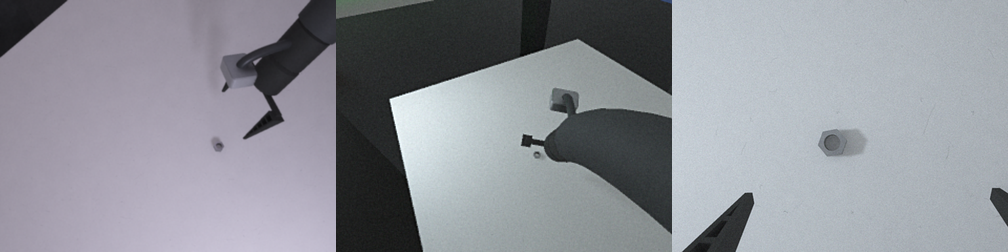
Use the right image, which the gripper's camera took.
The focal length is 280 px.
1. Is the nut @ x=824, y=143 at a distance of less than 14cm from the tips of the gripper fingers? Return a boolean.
true
